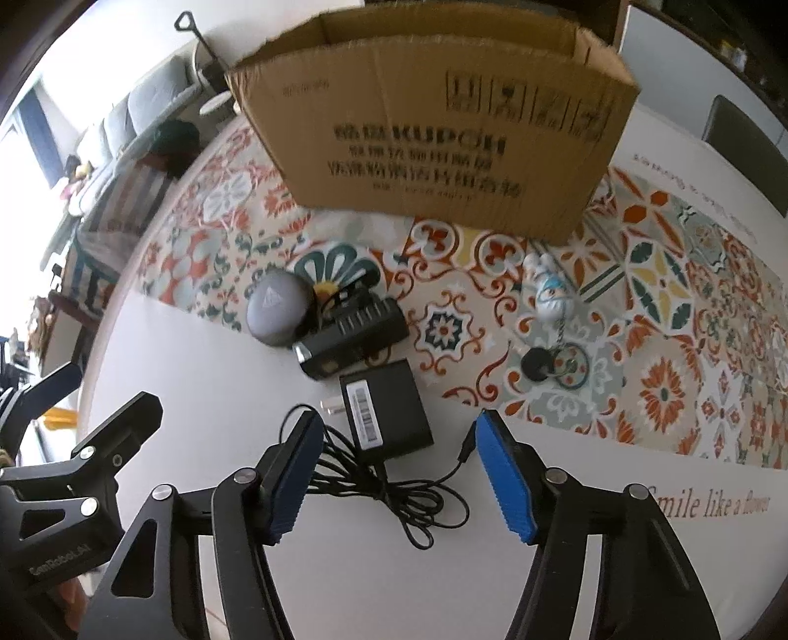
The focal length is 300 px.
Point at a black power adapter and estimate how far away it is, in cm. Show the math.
Position in the image: (387, 416)
Edge pixels: (374, 367), (397, 456)
Apparent size = √((397 − 374)² + (456 − 367)²) = 92 px
Real size ≈ 5.0 cm
Depth = focal length × real size ÷ apparent size = 300 × 5.0 ÷ 92 = 16.3 cm
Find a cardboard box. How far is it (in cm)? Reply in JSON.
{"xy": [482, 116], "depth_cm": 12.1}
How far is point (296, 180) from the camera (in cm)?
21.3
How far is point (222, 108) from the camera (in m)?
0.920
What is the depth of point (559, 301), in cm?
16.9
